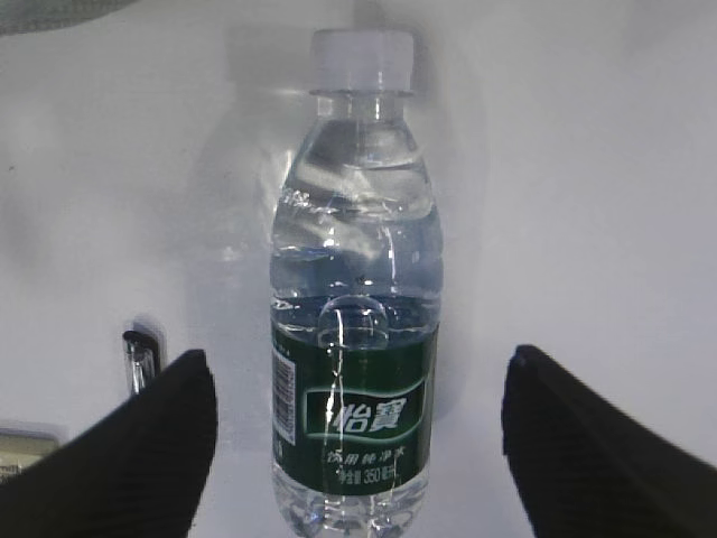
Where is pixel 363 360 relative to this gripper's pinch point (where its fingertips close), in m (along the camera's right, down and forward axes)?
(0.002, 0.010, 0.051)

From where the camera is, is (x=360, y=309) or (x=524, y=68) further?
(x=524, y=68)

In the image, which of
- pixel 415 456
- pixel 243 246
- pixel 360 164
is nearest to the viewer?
pixel 360 164

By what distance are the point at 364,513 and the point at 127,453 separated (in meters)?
0.13

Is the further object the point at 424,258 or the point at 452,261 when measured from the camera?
the point at 452,261

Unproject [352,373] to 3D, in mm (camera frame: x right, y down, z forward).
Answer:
(-3, 40, 173)

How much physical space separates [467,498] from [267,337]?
0.12 meters

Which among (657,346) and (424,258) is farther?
(657,346)

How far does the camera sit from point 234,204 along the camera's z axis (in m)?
0.22

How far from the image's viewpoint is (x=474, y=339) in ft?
0.77

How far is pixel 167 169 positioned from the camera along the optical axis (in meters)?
0.21

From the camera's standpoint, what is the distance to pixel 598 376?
0.24 meters

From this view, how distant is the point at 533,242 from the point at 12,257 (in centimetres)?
21.1

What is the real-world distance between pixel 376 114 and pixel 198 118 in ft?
0.25

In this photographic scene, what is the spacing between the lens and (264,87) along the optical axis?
0.670 feet

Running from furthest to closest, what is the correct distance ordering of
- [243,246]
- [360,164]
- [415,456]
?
1. [243,246]
2. [415,456]
3. [360,164]

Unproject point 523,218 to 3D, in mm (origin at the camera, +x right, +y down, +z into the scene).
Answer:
(65, -12, 218)

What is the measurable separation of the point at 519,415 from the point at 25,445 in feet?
0.76

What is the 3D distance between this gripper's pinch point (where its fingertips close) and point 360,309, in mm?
51

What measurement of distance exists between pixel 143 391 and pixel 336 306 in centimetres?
8.1

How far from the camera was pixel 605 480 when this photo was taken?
75 millimetres

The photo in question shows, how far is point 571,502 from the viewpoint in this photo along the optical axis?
8.7 cm

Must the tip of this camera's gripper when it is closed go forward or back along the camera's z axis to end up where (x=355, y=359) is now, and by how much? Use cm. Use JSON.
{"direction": "forward", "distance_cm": 5.1}

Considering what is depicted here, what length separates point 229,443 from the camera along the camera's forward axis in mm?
251

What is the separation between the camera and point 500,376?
0.783ft

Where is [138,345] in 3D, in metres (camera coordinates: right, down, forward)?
(-0.092, 0.040, 0.228)

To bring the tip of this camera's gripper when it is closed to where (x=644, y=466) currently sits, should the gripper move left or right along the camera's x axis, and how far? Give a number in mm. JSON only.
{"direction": "right", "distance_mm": 39}
